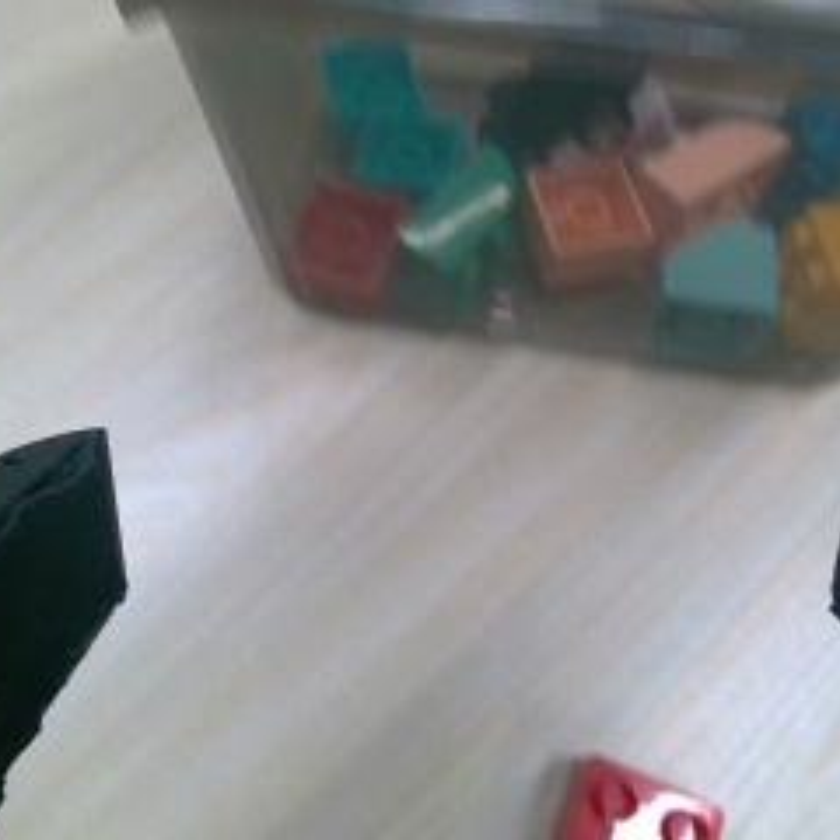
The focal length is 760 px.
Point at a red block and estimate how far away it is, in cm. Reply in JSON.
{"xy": [628, 806], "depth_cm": 17.0}
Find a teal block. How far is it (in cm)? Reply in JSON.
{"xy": [369, 75], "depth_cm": 14.6}
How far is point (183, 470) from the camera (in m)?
0.225
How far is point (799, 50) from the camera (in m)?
0.120
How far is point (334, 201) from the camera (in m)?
0.189
